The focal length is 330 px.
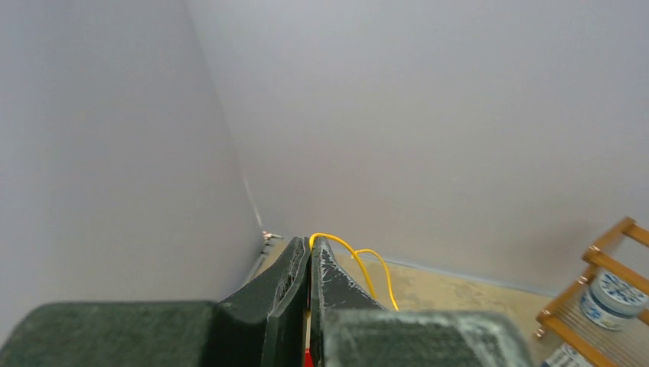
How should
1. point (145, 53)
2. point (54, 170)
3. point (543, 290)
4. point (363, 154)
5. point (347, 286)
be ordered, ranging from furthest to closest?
point (543, 290) > point (363, 154) > point (145, 53) > point (54, 170) > point (347, 286)

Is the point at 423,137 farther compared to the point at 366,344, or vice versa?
the point at 423,137

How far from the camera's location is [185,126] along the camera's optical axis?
61.9 centimetres

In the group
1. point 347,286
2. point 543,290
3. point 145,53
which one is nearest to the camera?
point 347,286

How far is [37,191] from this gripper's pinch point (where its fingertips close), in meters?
0.439

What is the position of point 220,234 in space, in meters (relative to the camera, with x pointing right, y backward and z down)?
(-0.254, -0.769, 0.112)

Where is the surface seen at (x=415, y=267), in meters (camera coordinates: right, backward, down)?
(0.213, -0.817, 0.202)

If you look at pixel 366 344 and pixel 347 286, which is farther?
pixel 347 286

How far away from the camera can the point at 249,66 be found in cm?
61.9

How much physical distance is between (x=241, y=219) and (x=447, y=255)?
1.671ft

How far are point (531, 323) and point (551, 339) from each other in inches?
2.23

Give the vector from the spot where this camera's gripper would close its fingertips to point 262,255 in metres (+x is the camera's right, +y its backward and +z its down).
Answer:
(-0.178, -0.768, 0.167)

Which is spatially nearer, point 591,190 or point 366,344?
point 366,344

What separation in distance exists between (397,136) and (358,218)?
25.0 centimetres

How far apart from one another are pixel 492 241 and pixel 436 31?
1.445 ft

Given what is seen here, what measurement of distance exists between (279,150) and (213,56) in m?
0.226

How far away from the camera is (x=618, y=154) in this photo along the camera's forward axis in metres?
0.492

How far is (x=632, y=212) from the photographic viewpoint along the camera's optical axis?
1.780ft

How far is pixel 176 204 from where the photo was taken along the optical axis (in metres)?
0.625

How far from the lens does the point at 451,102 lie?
0.530 meters

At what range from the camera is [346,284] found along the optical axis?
8.8 cm

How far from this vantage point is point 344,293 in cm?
8.1

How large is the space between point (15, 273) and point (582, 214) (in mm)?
850

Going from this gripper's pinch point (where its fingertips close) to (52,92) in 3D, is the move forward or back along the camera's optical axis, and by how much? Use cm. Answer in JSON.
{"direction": "forward", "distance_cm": 25.8}

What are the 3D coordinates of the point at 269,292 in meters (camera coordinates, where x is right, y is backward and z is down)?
(-0.015, -0.081, 0.026)

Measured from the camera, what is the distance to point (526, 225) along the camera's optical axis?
0.629m

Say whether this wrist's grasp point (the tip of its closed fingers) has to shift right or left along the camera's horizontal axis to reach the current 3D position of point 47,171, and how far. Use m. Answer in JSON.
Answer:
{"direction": "left", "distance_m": 0.350}
